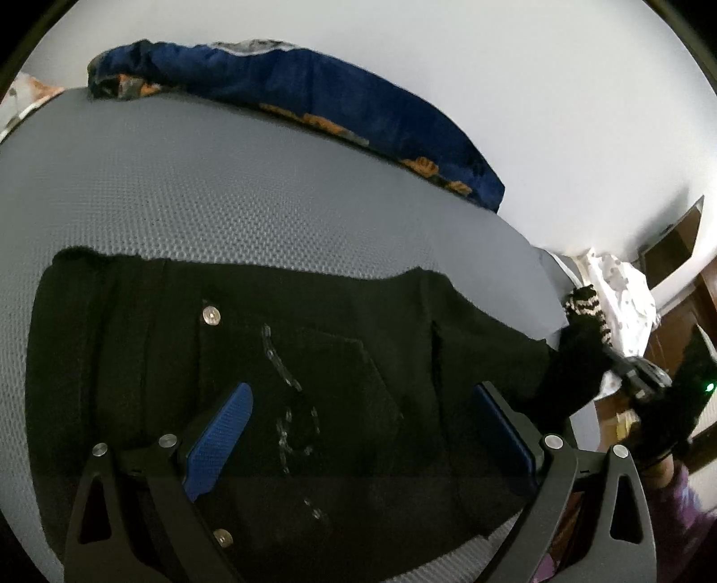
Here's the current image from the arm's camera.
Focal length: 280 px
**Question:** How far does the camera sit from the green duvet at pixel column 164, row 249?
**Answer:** I don't see a green duvet.

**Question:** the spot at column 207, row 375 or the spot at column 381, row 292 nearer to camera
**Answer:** The spot at column 207, row 375.

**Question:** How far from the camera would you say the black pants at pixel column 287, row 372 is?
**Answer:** 147 millimeters.

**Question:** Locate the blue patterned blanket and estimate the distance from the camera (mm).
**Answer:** column 313, row 94, 296 millimeters

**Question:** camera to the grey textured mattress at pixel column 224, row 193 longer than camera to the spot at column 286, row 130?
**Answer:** No.

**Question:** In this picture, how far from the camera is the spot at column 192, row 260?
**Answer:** 167 millimeters.

